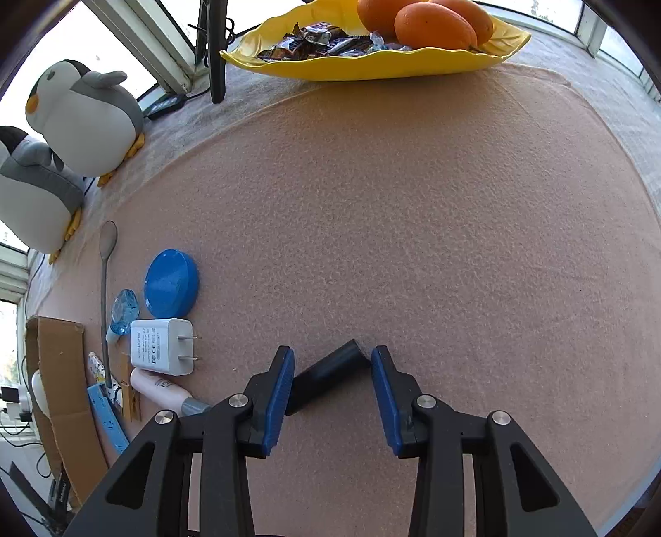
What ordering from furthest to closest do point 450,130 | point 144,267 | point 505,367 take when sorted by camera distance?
point 144,267, point 450,130, point 505,367

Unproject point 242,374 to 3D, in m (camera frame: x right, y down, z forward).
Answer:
(-0.052, 0.052, 0.138)

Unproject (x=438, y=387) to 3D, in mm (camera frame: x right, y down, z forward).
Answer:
(55, 52, 116)

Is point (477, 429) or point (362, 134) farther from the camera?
point (362, 134)

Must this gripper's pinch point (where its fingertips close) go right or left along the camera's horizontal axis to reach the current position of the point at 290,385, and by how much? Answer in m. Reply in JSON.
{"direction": "left", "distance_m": 0.019}

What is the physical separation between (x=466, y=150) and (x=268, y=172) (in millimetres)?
137

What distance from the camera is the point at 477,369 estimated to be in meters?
0.114

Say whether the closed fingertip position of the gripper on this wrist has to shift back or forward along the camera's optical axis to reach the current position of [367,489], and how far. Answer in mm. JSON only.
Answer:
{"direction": "back", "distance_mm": 18}

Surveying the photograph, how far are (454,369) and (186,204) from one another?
0.710ft

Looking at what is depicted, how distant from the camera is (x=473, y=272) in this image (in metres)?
0.123

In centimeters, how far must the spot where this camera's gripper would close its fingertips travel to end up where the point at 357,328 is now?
2.0

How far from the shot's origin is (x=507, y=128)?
13.3 centimetres

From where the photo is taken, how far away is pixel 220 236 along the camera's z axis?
0.158 meters

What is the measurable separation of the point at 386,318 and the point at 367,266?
29 millimetres

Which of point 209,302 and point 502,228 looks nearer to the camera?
point 502,228

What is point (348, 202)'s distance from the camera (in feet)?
0.474

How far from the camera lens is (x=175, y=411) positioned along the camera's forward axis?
12.6 cm

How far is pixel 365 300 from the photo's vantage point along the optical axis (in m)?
0.132

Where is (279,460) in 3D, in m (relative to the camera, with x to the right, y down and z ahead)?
(-0.031, 0.103, 0.124)

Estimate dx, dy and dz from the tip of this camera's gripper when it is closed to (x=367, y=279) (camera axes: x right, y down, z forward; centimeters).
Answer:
(1.8, -4.0, 0.5)

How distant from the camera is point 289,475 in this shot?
0.397 feet

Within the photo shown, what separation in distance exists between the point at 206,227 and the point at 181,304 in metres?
0.057

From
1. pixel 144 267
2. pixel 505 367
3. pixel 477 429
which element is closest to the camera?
pixel 477 429

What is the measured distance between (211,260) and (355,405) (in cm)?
12.6

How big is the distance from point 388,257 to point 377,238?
0.012 meters

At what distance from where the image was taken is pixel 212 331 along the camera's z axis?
147 mm
